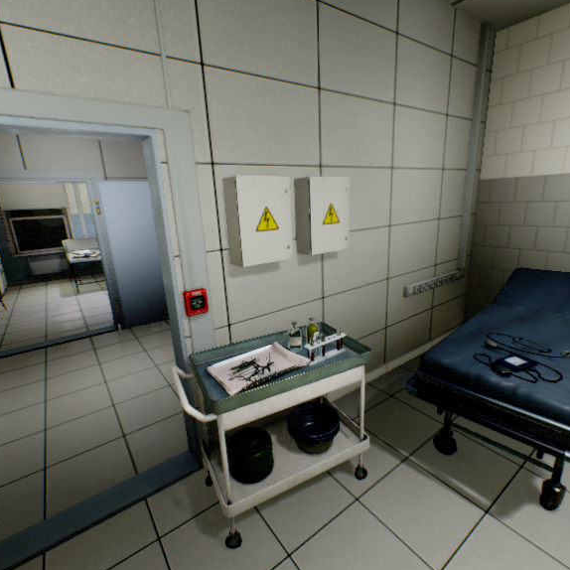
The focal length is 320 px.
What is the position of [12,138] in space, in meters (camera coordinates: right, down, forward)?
(-3.08, -1.65, 3.66)

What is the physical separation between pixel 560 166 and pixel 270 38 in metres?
2.99

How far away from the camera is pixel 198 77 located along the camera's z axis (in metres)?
1.68

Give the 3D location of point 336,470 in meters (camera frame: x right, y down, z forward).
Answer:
(0.34, 1.22, 2.07)

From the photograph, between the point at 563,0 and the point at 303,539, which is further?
the point at 563,0

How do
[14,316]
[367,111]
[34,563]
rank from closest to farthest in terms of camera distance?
[34,563]
[367,111]
[14,316]

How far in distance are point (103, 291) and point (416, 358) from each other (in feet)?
21.0

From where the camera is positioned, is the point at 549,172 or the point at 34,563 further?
the point at 549,172

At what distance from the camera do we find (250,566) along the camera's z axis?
155cm

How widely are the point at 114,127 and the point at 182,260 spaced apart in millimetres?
701

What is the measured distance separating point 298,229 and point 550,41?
311 centimetres

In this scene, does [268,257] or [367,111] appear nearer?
[268,257]

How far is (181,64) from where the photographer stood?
1.63m

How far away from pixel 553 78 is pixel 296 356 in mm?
3591

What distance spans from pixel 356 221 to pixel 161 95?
1596 mm

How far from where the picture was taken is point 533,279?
2766 millimetres

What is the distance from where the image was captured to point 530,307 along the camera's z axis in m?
2.47

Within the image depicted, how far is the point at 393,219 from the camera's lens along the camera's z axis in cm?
285

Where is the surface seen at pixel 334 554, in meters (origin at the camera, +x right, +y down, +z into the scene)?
(0.25, 1.36, 1.58)

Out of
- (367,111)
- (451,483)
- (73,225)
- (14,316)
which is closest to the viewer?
(451,483)

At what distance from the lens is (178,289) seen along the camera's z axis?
6.00 ft

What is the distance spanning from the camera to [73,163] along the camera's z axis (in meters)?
4.02

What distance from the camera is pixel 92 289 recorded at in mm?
7112
